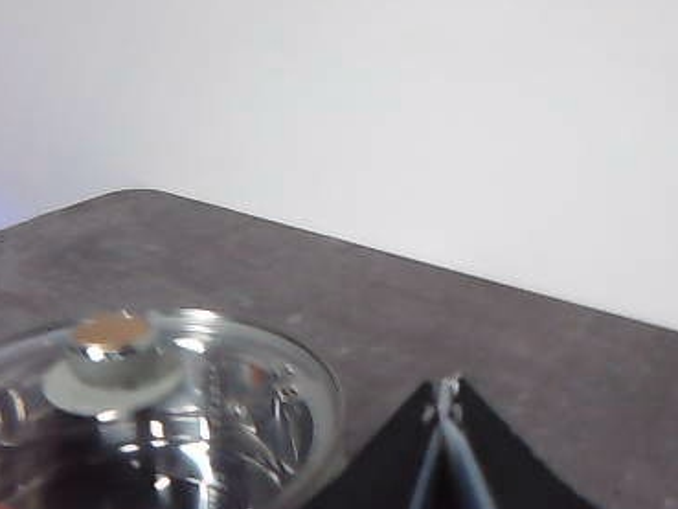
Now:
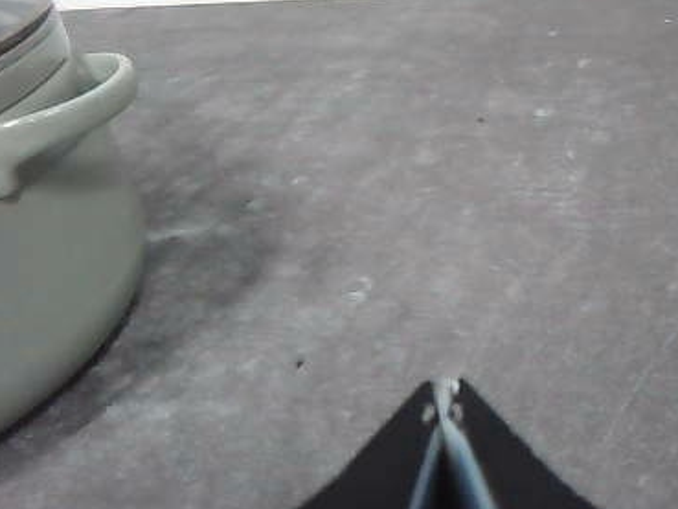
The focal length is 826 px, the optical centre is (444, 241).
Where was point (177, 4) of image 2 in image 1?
[386, 251]
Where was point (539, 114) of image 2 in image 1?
[666, 506]
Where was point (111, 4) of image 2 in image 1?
[334, 235]
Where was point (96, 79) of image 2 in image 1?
hidden
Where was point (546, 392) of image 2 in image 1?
out of view
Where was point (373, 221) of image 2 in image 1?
out of view
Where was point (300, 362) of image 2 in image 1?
out of view
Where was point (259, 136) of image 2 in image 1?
hidden
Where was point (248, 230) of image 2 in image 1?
out of view
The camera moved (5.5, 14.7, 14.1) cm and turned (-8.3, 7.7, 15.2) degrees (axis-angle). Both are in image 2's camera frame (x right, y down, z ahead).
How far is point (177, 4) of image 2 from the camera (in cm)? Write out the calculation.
Match in image 1: (386, 251)
Lens distortion: small
Without the rotation = (386, 251) rotated by (8.3, -7.7, -15.2) degrees = (262, 161)
Parallax in y = 161 − 4 = 157 px
Pixels from centre = 161 − 241 = -80 px
Depth = (focal length × move down − pixels from centre × move ahead) ÷ parallax = (826 × 14.7 − (-80) × 14.1) ÷ 157 = (12142.2 − (-1128)) ÷ 157 = 13270.2 ÷ 157 = 84.5 cm
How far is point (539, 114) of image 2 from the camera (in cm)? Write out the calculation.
Match in image 1: (666, 506)
Lens distortion: small
Without the rotation = (666, 506) rotated by (8.3, -7.7, -15.2) degrees = (589, 326)
Parallax in y = 326 − 114 = 212 px
Pixels from centre = 326 − 241 = 85 px
Depth = (focal length × move down − pixels from centre × move ahead) ÷ parallax = (826 × 14.7 − 85 × 14.1) ÷ 212 = (12142.2 − 1198.5) ÷ 212 = 10943.7 ÷ 212 = 51.6 cm
